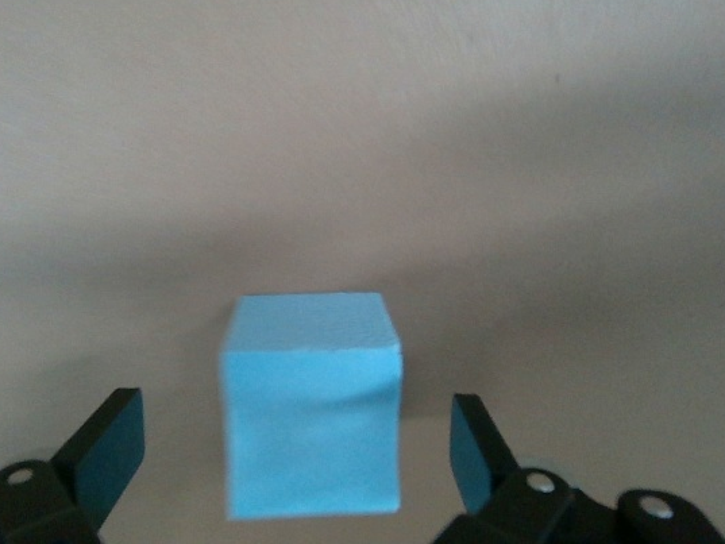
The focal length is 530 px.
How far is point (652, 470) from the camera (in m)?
0.213
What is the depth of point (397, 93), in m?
0.186
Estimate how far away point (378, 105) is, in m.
0.187
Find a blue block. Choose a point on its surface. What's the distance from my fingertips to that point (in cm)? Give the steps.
Where the fingertips would meet: pixel (298, 423), depth: about 16.4 cm
Blue block: pixel (309, 424), depth: about 15.3 cm
Ahead = object depth - fingertip depth = 15.3 - 16.4 = -1.1 cm
Right of the fingertips: about 0.4 cm
Down from the fingertips: about -0.4 cm
Distance = sqrt(ahead^2 + right^2 + down^2) = sqrt((-1.1)^2 + 0.4^2 + (-0.4)^2) = 1.2 cm
